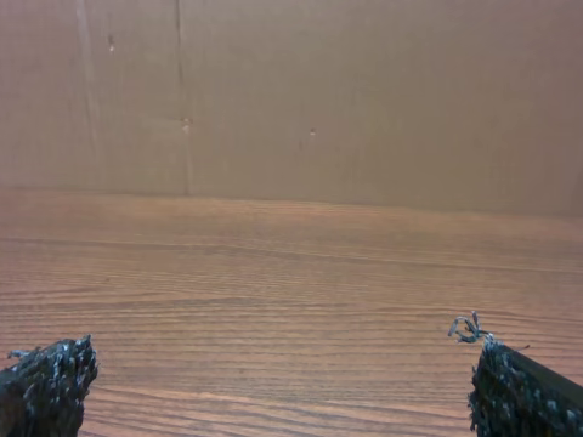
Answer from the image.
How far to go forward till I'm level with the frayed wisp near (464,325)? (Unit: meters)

0.231 m

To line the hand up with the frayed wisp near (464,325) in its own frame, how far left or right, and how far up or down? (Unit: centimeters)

right by 17.0 cm, down by 18.2 cm

